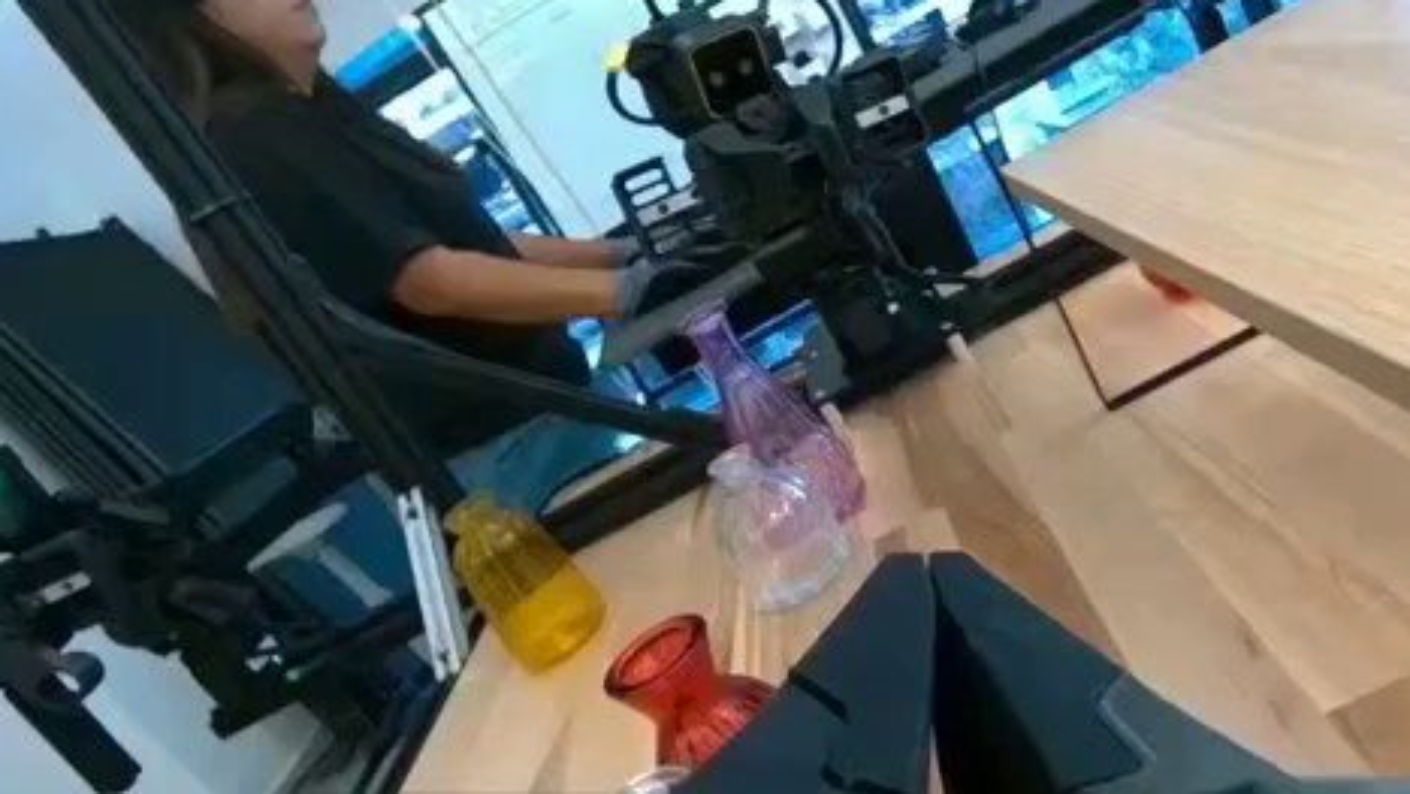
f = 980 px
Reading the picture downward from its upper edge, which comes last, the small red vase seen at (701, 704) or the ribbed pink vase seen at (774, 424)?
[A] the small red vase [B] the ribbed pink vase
A
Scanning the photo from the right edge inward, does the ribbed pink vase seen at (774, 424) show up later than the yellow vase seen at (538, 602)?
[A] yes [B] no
B
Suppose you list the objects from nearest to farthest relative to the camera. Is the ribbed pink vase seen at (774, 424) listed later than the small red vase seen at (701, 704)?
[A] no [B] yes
B
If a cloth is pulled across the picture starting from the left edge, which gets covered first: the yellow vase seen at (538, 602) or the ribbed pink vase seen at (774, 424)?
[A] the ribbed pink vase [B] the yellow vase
B
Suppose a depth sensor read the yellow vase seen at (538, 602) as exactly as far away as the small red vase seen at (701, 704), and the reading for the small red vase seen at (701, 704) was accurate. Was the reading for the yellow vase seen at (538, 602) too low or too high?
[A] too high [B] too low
B
